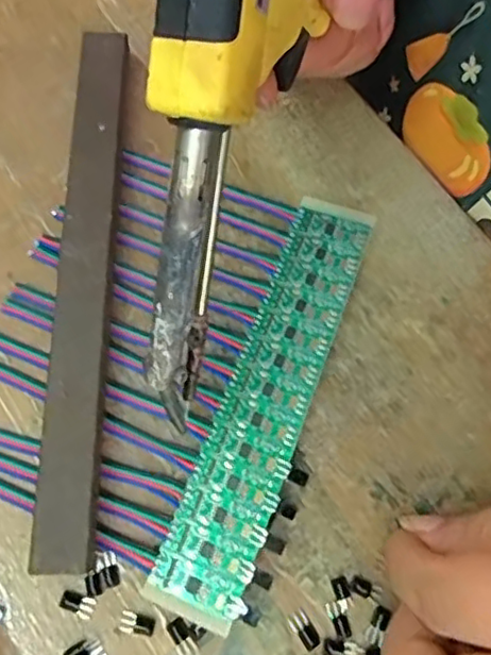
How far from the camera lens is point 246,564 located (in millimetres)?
246

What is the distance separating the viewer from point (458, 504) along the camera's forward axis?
0.265 m

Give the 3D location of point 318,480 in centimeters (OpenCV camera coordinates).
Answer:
(2.8, 5.6, 26.4)

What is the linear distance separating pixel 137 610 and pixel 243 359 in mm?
95

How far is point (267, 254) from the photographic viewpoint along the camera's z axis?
28.0 cm

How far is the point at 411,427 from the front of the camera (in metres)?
0.271

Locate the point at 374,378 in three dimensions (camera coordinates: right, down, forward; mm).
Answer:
(52, 19, 274)

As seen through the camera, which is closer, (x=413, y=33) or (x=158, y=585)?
(x=158, y=585)

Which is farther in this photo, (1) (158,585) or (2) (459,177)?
(2) (459,177)

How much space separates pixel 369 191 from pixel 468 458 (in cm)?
11.6

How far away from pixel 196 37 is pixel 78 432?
0.474 ft

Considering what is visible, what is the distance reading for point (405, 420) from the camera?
27.1cm

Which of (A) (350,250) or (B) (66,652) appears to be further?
(A) (350,250)

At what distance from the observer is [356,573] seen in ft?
0.844

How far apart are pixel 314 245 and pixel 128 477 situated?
0.117m

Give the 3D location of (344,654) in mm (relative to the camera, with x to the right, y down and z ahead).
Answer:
(34, 111, 250)

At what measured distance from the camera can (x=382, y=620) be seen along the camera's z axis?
0.829 ft

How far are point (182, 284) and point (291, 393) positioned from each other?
0.076 metres

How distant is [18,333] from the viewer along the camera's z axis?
26.7cm

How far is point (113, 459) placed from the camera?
0.260m

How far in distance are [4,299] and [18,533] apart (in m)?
0.087
